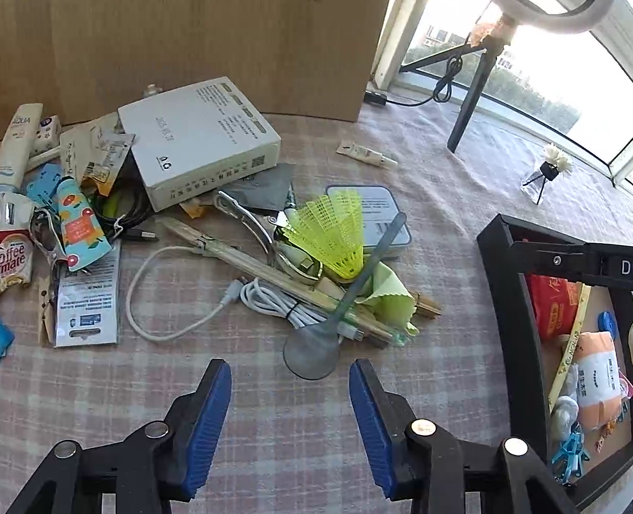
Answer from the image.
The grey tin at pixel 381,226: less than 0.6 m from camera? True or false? true
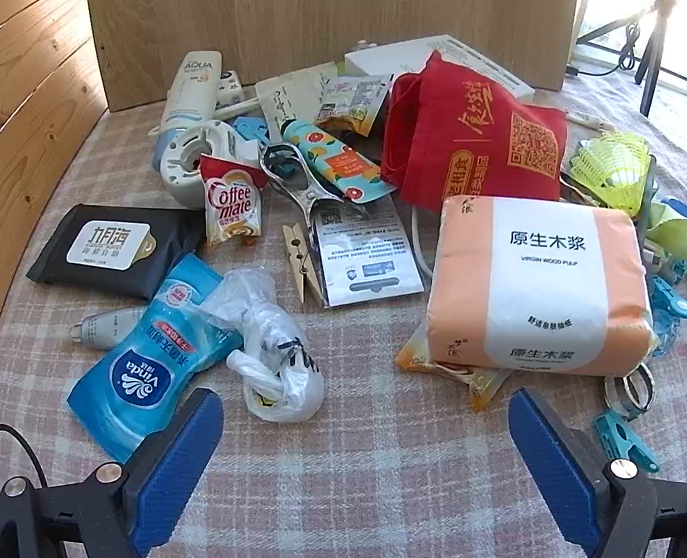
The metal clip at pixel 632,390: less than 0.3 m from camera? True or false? true
